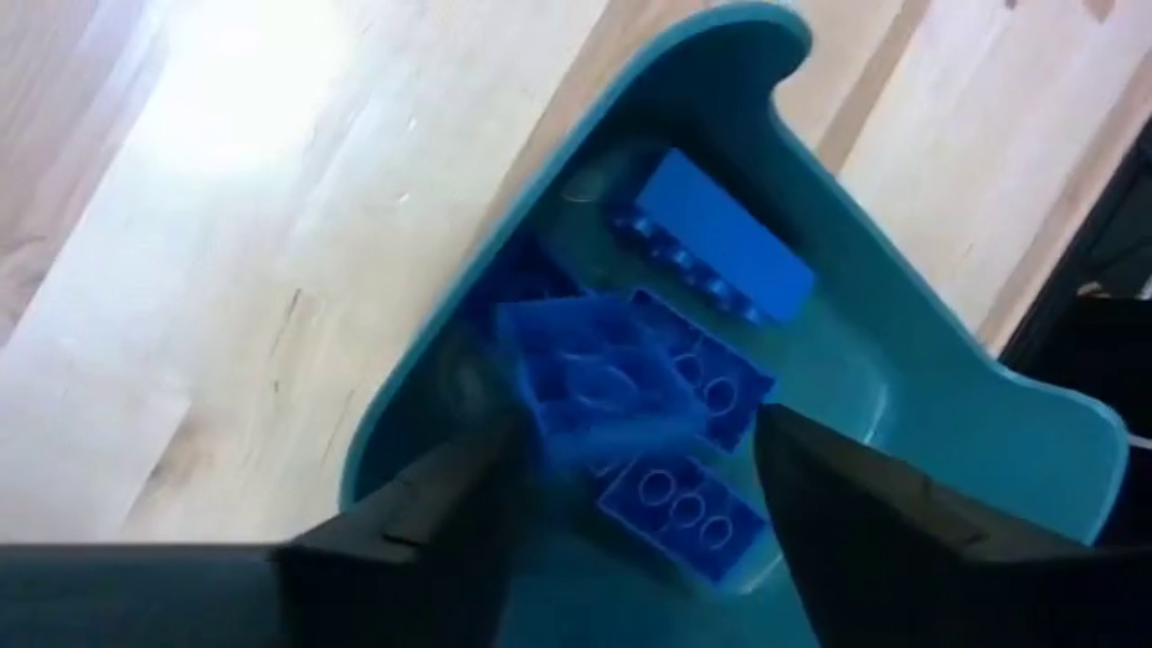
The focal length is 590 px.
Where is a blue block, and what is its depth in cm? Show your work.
Location: (666, 497)
Endpoints: (659, 547), (710, 474)
Size in the image = sqrt((710 - 659)^2 + (547 - 474)^2) = 89 px
True size ≈ 3.1 cm
Depth = focal length * true size / size in the image = 590 * 3.1 / 89 = 20.6 cm
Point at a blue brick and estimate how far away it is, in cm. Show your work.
Location: (686, 222)
Endpoints: (687, 284), (749, 214)
Size in the image = sqrt((749 - 687)^2 + (284 - 214)^2) = 94 px
True size ≈ 2.7 cm
Depth = focal length * true size / size in the image = 590 * 2.7 / 94 = 16.9 cm
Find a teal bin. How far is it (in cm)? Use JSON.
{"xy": [886, 371], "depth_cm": 22.8}
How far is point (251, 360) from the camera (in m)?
0.169
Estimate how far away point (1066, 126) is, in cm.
24.7
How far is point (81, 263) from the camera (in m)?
0.150
